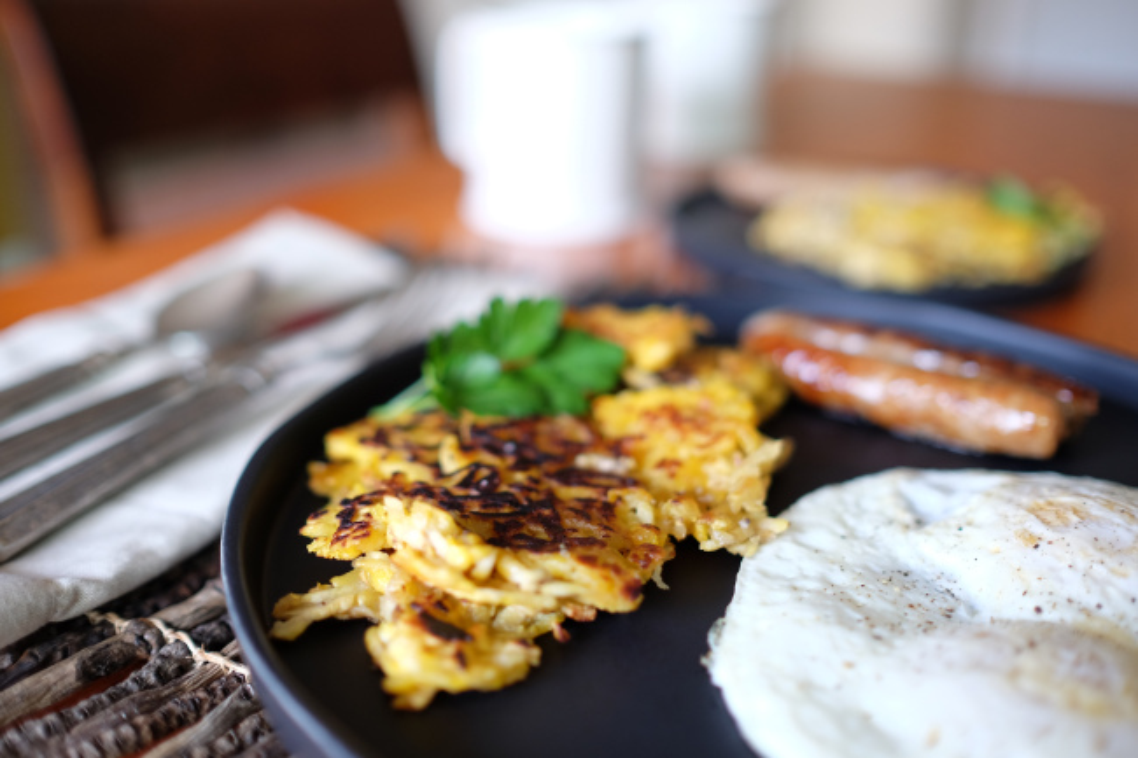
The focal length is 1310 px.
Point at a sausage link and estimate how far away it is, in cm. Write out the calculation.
Pixel: (920, 386)
Endpoints: (741, 336), (1081, 421)
Size in pixels = √((1081 − 741)² + (421 − 336)²) = 350 px
True size ≈ 8.8 cm
Depth = focal length × true size ÷ size in pixels = 1310 × 8.8 ÷ 350 = 32.9 cm
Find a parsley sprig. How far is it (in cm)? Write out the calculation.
Pixel: (512, 364)
Endpoints: (373, 410), (624, 352)
Size in pixels = √((624 − 373)² + (410 − 352)²) = 258 px
True size ≈ 6.6 cm
Depth = focal length × true size ÷ size in pixels = 1310 × 6.6 ÷ 258 = 33.5 cm
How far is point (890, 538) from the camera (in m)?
0.292
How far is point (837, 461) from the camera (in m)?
0.324
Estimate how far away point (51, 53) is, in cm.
48.3
